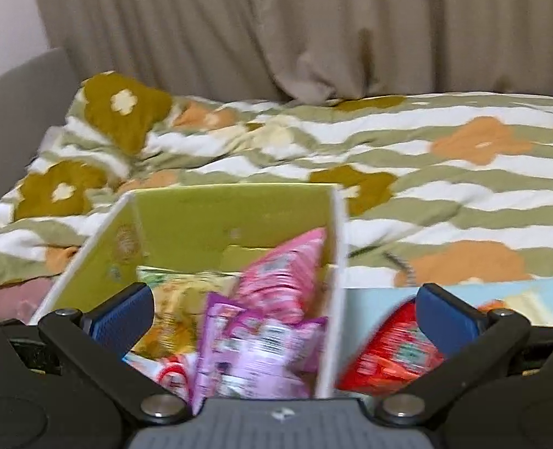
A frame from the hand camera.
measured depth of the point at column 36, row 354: 8 centimeters
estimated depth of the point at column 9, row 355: 7 centimeters
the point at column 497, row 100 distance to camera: 116 centimeters
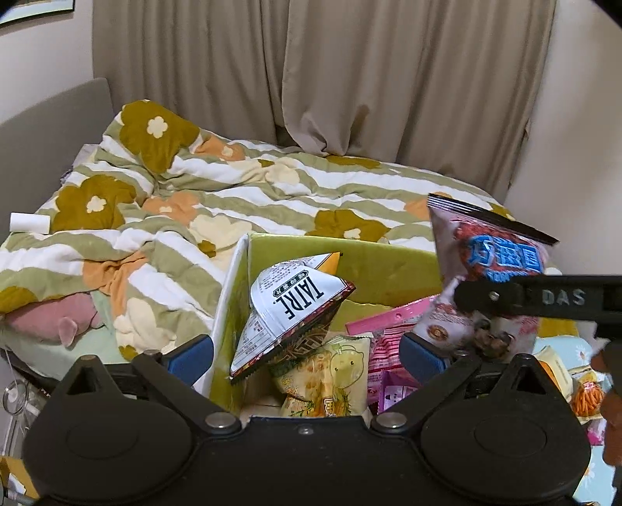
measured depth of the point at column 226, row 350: 21 centimeters
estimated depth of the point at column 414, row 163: 132 centimeters
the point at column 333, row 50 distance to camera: 91 centimeters
